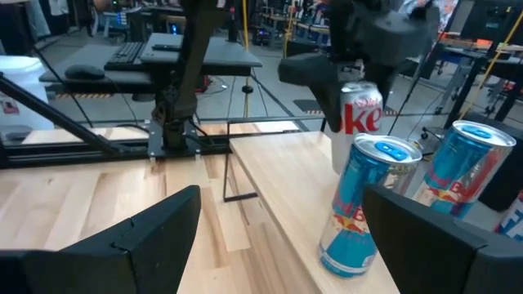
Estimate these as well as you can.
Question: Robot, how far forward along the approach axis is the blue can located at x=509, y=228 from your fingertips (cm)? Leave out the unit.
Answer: 9.1

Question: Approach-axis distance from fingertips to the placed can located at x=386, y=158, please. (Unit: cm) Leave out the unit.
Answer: 8.7

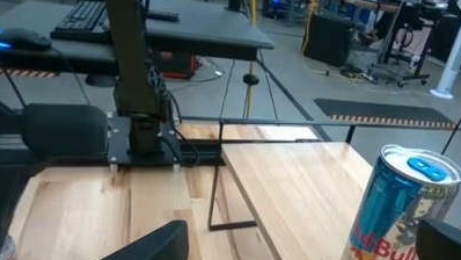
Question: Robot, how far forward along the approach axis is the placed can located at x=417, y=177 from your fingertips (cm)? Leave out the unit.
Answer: 11.0

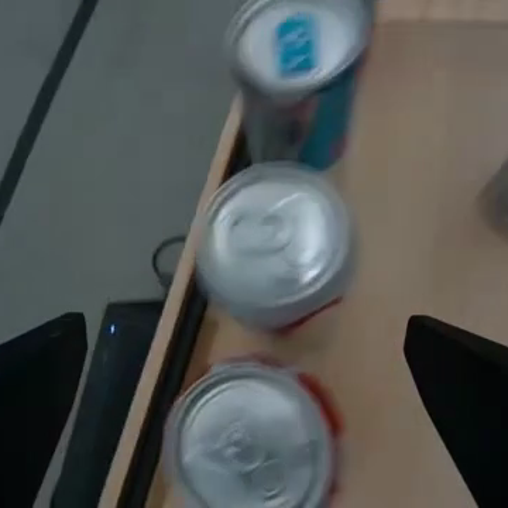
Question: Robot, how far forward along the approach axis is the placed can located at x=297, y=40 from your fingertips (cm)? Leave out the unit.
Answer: 8.8

